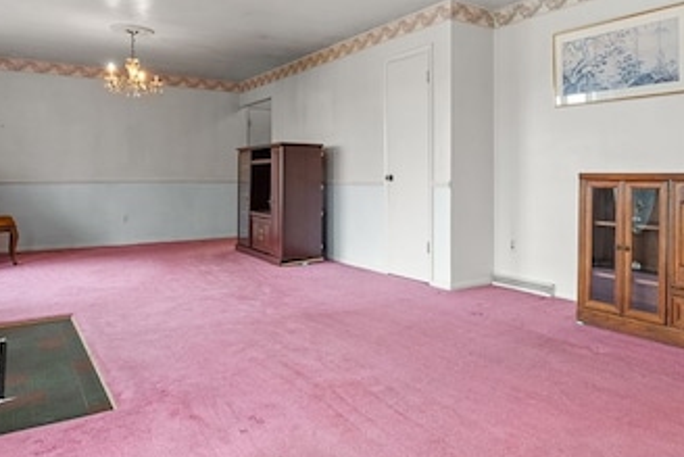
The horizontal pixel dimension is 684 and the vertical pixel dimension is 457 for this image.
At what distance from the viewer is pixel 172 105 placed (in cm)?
905

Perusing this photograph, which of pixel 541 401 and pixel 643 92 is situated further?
pixel 643 92

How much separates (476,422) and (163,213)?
7.65m

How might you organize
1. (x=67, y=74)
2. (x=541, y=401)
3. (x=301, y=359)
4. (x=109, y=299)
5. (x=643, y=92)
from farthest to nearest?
1. (x=67, y=74)
2. (x=109, y=299)
3. (x=643, y=92)
4. (x=301, y=359)
5. (x=541, y=401)

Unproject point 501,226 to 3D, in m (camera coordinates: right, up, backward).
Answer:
(1.50, 0.03, -5.26)

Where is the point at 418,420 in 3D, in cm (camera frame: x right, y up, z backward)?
(33, -79, -243)

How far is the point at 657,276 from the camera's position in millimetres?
3422

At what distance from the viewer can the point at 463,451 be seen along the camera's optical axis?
2.15 meters

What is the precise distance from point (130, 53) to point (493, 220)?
5064 millimetres

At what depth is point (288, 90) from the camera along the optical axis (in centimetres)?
789

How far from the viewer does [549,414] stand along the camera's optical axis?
8.03ft

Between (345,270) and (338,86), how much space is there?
2161 mm

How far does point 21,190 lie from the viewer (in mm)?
8234

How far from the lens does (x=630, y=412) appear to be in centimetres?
244

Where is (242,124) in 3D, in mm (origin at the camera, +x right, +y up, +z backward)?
(-1615, 1761, -9633)

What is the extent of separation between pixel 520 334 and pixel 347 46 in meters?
4.08

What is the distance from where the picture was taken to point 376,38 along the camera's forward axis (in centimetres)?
596

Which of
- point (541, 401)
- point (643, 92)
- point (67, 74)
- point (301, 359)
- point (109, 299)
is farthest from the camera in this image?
point (67, 74)

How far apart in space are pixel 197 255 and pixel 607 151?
5238 mm

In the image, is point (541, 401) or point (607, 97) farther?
point (607, 97)

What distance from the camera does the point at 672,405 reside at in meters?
2.49

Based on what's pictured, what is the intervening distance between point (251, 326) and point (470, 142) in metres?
2.57

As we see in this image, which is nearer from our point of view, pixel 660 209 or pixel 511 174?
pixel 660 209
